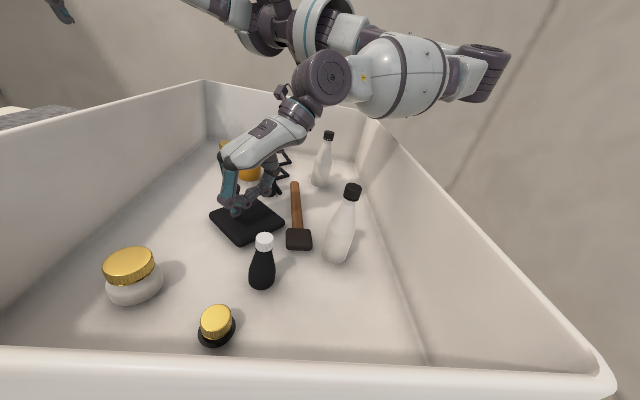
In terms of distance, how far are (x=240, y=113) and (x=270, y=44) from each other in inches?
16.79

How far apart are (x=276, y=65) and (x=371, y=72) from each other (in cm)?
169.3

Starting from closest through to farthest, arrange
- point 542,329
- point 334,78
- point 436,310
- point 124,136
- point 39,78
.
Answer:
point 542,329 < point 436,310 < point 334,78 < point 124,136 < point 39,78

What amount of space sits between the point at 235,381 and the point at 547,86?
2.38m

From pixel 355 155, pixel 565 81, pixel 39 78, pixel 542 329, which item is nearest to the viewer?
pixel 542 329

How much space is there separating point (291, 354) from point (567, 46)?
7.853ft

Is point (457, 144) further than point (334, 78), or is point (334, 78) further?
point (457, 144)

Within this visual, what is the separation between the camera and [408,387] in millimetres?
118

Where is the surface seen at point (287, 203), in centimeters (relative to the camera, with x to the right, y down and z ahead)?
(-7.7, 0.8, 54.4)

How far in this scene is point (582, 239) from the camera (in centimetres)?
129.9

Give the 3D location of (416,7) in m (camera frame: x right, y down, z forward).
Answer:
(0.683, -1.363, 1.627)

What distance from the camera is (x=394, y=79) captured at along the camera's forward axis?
1.235 ft

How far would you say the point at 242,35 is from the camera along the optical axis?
94.7 centimetres

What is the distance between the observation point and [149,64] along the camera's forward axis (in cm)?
176.3

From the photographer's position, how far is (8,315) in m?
0.26

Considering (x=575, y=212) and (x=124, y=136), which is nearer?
(x=124, y=136)

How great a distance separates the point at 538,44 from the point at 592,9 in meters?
0.31

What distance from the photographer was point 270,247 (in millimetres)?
311

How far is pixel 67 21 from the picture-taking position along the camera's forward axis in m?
0.44

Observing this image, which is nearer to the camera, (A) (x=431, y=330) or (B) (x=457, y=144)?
(A) (x=431, y=330)

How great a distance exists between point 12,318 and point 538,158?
2.33m

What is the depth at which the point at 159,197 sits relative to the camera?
47.6 centimetres

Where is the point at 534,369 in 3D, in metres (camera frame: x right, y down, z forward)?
(0.170, 0.134, 0.182)
